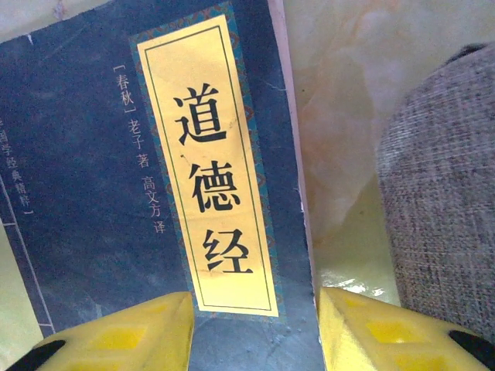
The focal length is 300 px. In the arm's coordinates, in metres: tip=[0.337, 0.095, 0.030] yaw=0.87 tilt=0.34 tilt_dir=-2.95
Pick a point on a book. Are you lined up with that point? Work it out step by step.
Book: at (155, 178)
Spot straight below the gripper: (263, 285)
Offset right in the image ≈ -0.038 m
Offset up in the image ≈ 0.036 m
Image right, in the arm's axes = (cos(yaw), sin(yaw)) = (cos(0.87), sin(0.87)) = (0.645, 0.764)
Image up, in the arm's axes = (-sin(yaw), cos(yaw)) = (-0.764, 0.645)
Move = offset right * image right + offset up * image up = -0.038 * (0.645, 0.764) + 0.036 * (-0.764, 0.645) = (-0.052, -0.006) m
New position = tip + move = (0.337, 0.095) + (-0.052, -0.006) = (0.285, 0.089) m
Distance to move = sqrt((-0.052)^2 + (-0.006)^2) = 0.052 m
Lined up (within 0.02 m)? 0.052 >= 0.02, so no
